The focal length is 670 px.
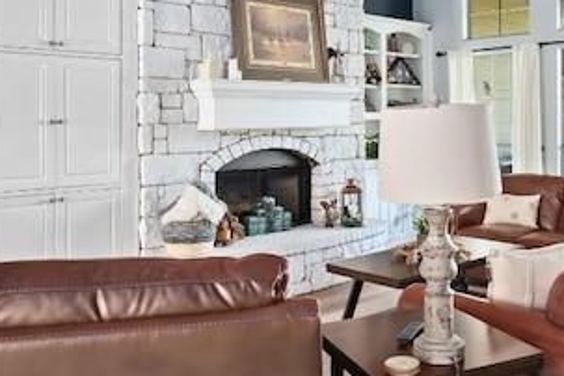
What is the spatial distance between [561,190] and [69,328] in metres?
4.80

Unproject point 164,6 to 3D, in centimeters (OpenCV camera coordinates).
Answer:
(-83, -132, 495)

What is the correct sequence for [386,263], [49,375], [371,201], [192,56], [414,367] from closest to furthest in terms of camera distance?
[49,375] < [414,367] < [386,263] < [192,56] < [371,201]

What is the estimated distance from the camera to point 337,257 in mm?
5740

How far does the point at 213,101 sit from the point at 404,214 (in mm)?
2732

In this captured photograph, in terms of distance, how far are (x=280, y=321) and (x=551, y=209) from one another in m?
4.42

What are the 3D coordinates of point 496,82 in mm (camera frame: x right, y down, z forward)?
(2404, -1177, 7150)

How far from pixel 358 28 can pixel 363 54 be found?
396mm

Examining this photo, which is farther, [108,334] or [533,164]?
[533,164]

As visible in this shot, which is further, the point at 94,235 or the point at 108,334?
the point at 94,235

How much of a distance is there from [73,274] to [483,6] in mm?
6570

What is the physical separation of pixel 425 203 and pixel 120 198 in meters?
3.43

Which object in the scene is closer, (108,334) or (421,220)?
(108,334)

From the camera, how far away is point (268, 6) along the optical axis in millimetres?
5461

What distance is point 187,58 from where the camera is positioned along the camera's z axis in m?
5.12

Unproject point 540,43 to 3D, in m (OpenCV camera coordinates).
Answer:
(2.71, -1.51, 6.57)

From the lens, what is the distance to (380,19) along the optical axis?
6.97m

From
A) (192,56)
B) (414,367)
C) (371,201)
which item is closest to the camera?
(414,367)

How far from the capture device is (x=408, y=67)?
761 cm

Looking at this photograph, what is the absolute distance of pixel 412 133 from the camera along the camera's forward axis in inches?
76.4

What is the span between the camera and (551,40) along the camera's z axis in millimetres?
6465

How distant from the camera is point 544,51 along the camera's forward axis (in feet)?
21.6

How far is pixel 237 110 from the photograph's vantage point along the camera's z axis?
204 inches
